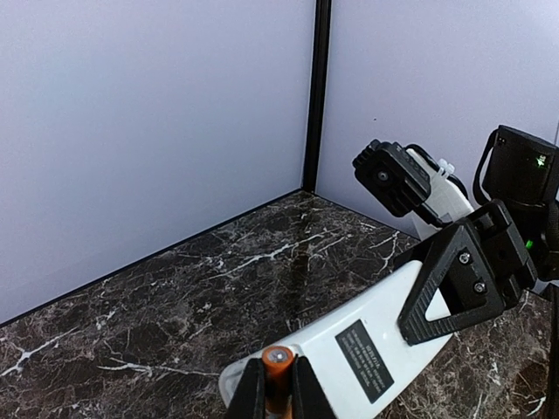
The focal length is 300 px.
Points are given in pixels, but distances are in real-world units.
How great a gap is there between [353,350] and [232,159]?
58.7 cm

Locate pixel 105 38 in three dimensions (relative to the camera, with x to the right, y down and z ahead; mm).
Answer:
(-260, -268, 364)

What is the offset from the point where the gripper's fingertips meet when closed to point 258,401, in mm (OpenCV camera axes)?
(-6, -5, -26)

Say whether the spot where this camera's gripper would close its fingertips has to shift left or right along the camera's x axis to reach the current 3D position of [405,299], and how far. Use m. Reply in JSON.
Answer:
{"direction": "right", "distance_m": 0.067}

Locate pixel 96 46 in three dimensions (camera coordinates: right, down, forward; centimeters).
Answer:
(-27.1, -25.3, 35.9)

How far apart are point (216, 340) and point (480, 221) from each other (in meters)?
0.358

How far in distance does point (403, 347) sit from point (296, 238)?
0.497 m

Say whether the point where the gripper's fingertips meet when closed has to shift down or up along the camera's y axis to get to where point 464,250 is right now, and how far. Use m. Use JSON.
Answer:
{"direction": "up", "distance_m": 0.030}

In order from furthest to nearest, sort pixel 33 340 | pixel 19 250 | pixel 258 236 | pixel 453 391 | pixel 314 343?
1. pixel 258 236
2. pixel 19 250
3. pixel 33 340
4. pixel 453 391
5. pixel 314 343

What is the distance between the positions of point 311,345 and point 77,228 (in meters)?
0.486

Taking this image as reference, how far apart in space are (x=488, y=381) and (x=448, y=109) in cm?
54.1

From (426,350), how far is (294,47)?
0.721 meters

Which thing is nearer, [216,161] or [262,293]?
[262,293]

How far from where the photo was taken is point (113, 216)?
493mm

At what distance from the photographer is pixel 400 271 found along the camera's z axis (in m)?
0.152

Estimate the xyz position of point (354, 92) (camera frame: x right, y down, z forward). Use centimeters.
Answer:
(21.2, -30.7, 71.7)

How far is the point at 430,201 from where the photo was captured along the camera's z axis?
193 mm

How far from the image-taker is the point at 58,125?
1.199ft

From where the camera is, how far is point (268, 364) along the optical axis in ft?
0.273

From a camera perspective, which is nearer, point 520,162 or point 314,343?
point 314,343

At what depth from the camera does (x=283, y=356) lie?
8.6 cm

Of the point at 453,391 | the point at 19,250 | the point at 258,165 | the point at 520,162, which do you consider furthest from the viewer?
the point at 258,165

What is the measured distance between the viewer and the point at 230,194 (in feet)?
2.279

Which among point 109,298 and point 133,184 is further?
point 133,184

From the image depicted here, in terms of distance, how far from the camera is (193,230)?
648 mm

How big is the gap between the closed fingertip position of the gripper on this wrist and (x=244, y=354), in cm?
31.5

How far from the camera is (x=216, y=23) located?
49.5 centimetres
